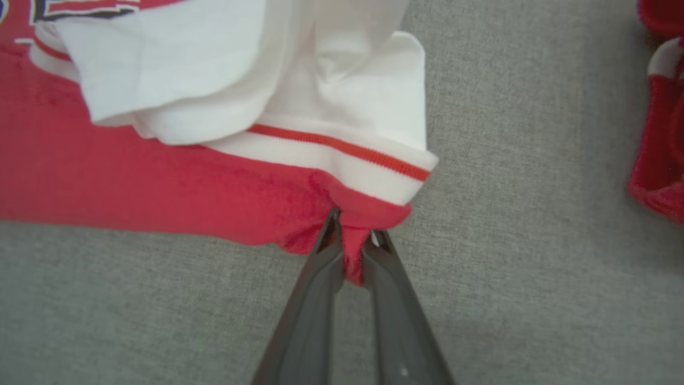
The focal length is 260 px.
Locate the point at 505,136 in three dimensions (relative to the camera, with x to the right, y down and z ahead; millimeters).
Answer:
(71, -24, 113)

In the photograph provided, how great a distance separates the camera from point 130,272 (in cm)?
9.8

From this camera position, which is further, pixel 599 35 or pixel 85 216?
pixel 599 35

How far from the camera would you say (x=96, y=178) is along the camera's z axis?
9.5 cm

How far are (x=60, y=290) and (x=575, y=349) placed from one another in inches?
7.99

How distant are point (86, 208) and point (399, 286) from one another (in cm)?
11.5

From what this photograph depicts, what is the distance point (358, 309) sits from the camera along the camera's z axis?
0.324ft

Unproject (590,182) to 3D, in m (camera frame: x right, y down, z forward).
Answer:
(0.108, -0.004, 0.111)

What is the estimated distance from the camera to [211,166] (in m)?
0.10

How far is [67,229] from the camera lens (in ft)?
0.33

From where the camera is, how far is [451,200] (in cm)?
10.7

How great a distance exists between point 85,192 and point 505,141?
0.17 meters

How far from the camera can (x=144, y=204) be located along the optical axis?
0.10m

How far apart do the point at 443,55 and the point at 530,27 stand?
0.05 meters

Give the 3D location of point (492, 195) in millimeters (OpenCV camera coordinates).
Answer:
(62, 1, 108)

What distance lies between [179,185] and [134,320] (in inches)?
2.11

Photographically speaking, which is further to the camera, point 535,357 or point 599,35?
point 599,35

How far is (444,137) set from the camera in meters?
0.11

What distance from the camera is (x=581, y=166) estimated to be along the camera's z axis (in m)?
0.11

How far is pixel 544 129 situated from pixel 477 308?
0.08 meters

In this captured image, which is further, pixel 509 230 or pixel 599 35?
pixel 599 35
